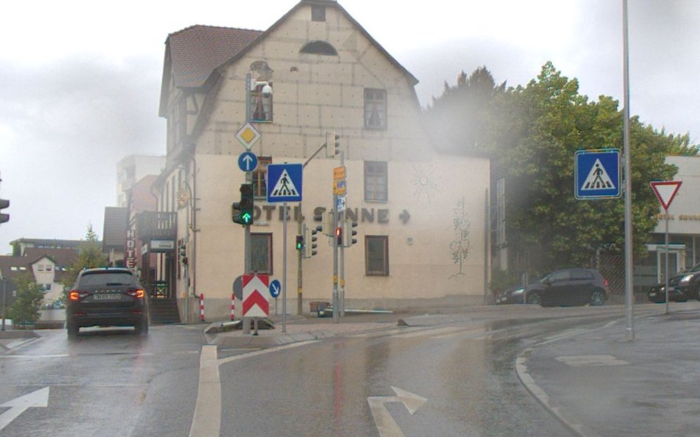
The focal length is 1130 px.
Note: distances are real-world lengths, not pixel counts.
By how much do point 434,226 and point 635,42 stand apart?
2965cm

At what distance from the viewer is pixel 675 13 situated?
19.2m

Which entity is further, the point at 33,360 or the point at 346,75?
the point at 346,75

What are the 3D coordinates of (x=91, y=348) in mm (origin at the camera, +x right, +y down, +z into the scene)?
(-4763, 2291, 20889)

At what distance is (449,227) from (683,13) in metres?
30.2

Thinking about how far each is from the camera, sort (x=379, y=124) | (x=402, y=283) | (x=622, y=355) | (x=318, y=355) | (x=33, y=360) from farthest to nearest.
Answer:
(x=379, y=124) > (x=402, y=283) > (x=318, y=355) > (x=33, y=360) > (x=622, y=355)

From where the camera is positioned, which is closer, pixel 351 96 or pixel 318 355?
pixel 318 355

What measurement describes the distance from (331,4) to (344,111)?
4.35 m

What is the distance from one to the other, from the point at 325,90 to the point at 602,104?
13.9 m

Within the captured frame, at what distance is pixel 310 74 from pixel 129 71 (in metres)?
25.1

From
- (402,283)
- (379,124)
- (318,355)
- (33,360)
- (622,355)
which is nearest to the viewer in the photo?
(622,355)

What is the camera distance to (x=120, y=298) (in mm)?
24614

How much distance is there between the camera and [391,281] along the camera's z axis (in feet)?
158

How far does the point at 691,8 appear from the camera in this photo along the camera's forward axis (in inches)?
753

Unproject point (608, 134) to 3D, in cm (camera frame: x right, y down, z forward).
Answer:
(1176, -365, 5105)

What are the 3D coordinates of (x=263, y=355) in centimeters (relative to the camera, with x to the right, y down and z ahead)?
(-138, 206, 1786)

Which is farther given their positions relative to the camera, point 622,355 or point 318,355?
point 318,355

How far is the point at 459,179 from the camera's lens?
162ft

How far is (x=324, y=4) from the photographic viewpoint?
48154 mm

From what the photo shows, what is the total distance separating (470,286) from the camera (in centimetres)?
4909

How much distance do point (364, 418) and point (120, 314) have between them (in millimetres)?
6505

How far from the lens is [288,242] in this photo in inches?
1852

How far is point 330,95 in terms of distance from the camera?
158 ft
